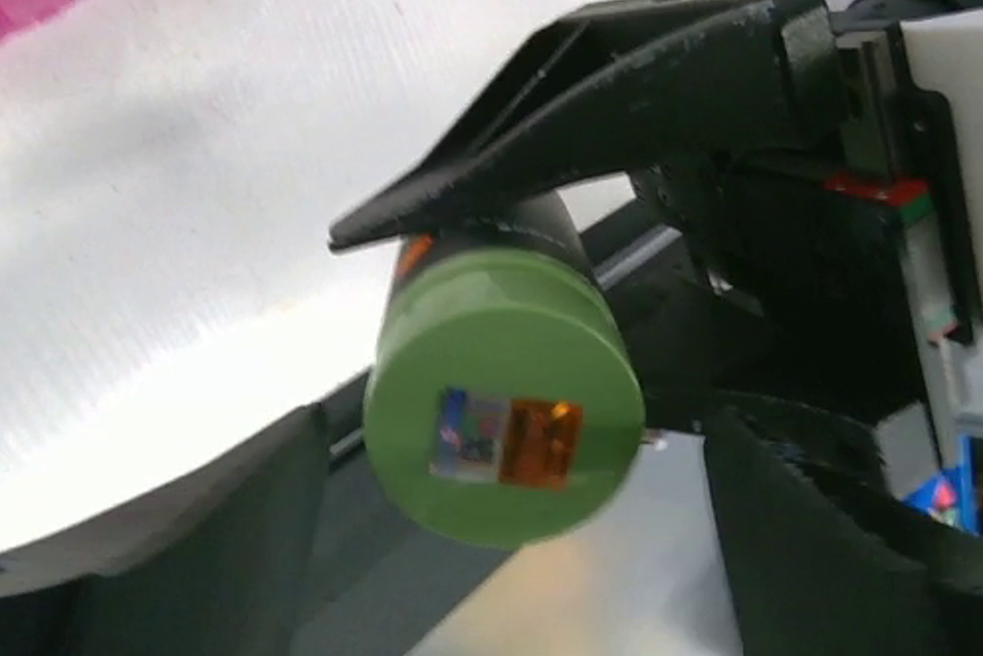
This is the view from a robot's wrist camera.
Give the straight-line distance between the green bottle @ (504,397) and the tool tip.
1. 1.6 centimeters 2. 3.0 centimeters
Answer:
1.
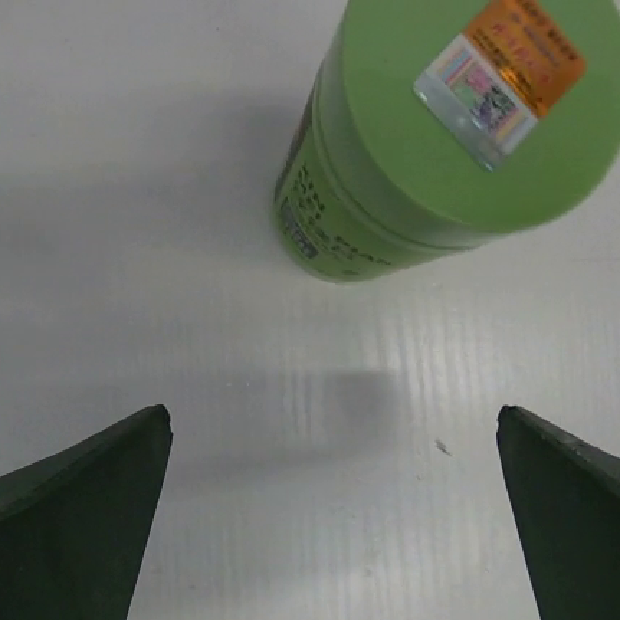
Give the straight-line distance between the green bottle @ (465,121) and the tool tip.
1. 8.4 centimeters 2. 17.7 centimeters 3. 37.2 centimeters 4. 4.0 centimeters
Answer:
1.
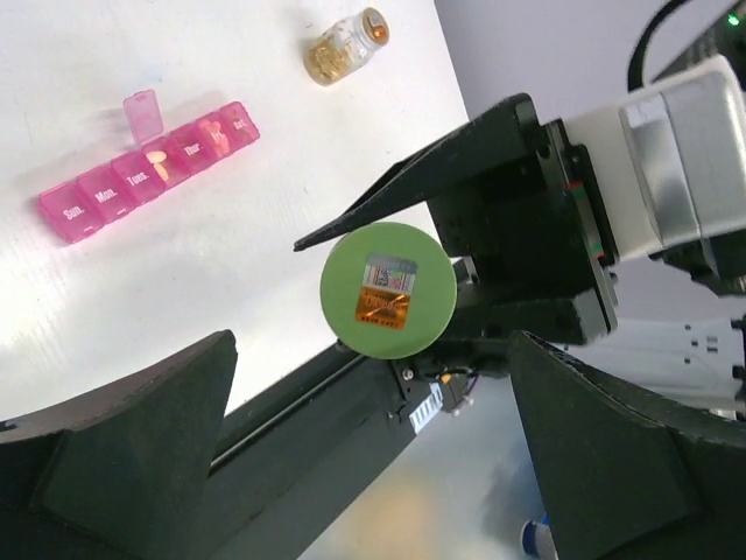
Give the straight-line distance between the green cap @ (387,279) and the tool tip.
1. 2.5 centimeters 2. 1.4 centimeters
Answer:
1.
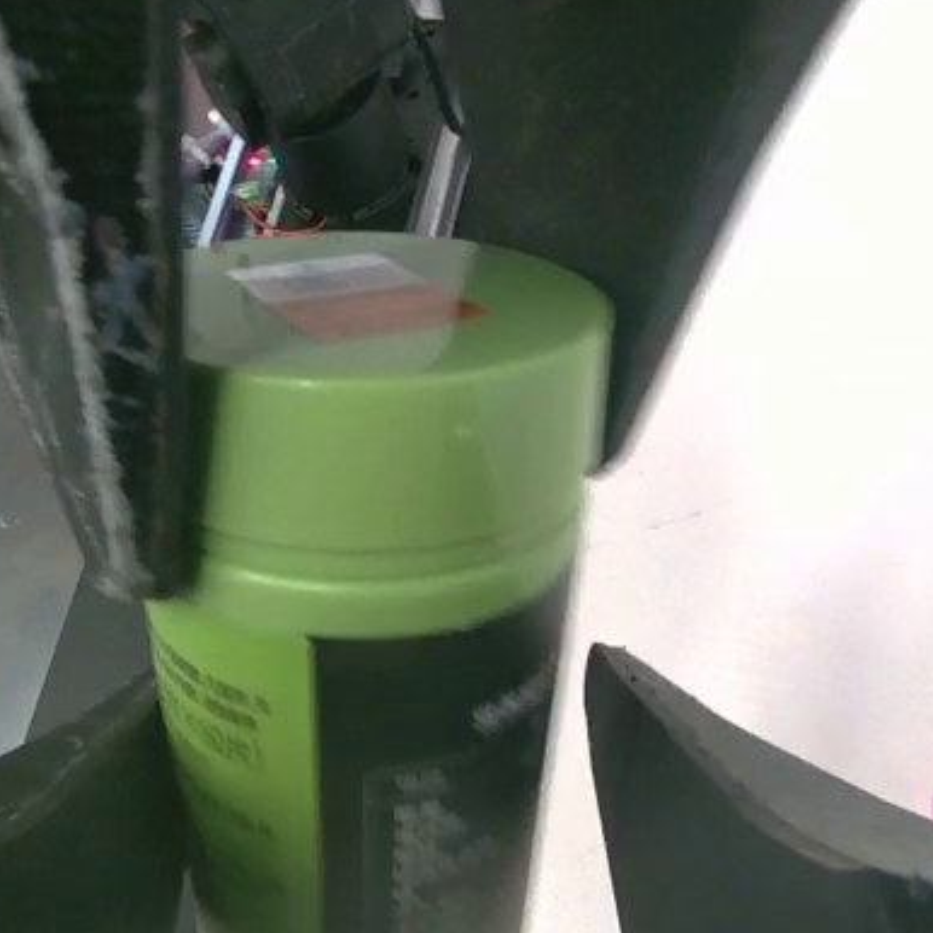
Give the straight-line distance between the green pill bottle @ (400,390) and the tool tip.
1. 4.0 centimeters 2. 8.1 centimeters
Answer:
2.
